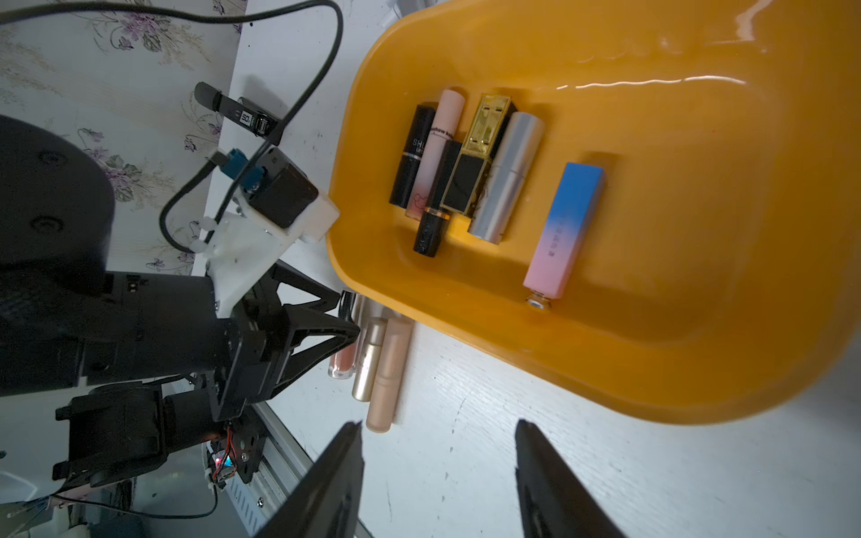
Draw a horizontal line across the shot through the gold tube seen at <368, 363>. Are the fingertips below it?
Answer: yes
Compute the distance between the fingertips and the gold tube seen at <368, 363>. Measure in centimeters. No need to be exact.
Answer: 16
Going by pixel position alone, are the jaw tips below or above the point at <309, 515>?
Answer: above
